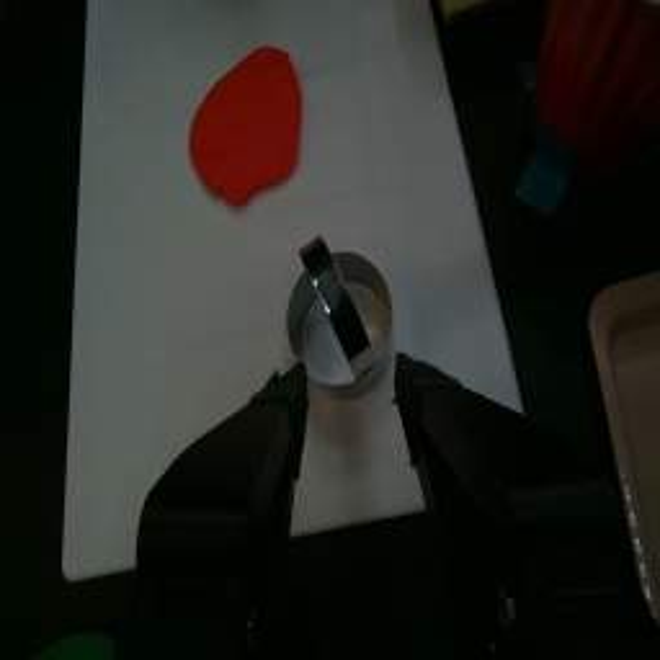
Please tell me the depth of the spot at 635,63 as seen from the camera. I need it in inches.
6.8in
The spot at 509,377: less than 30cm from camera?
Yes
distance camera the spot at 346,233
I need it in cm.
25.3cm
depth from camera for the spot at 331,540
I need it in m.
0.217m
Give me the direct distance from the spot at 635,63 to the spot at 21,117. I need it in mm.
412mm
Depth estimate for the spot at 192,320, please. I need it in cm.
25.6cm
